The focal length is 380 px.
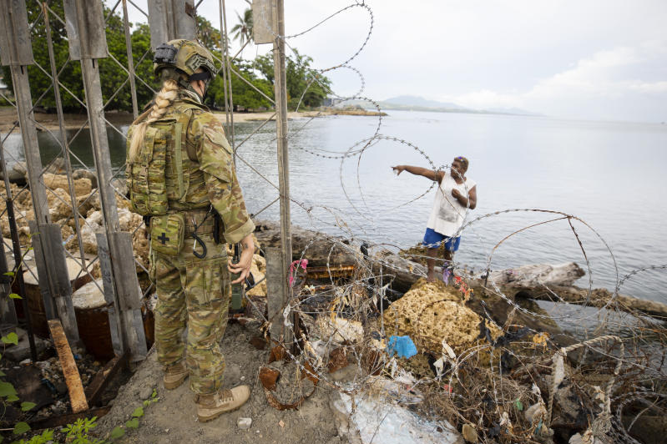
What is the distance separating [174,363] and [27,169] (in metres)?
2.12

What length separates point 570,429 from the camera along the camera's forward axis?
9.75 feet

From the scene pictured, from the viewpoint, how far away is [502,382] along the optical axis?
2.83 metres

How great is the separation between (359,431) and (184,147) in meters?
2.11

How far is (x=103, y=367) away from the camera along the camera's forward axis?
3.34 metres

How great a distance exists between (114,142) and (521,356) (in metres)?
27.8

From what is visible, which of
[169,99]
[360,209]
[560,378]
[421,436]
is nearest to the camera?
[169,99]

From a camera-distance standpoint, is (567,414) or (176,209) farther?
(567,414)

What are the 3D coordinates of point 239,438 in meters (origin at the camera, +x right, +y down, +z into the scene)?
(-0.61, 1.39, 2.46)

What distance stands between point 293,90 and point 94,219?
4.23 m

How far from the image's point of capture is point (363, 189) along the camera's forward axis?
1359cm

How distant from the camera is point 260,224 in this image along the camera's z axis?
24.4ft

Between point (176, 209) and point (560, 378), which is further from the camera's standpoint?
point (560, 378)

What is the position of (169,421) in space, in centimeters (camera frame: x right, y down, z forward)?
(-110, 133, 253)

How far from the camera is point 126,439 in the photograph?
2.39 m

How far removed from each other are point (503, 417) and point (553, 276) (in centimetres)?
448

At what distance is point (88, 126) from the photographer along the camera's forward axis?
3.07m

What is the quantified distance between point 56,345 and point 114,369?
1.64ft

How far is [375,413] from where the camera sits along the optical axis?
2.66 metres

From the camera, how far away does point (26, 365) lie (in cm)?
323

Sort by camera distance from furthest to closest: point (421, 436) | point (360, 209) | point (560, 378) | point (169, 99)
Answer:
1. point (360, 209)
2. point (560, 378)
3. point (421, 436)
4. point (169, 99)

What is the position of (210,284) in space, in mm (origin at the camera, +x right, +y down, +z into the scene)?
(-771, 387, 2365)

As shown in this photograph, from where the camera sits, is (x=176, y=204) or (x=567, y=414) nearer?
(x=176, y=204)
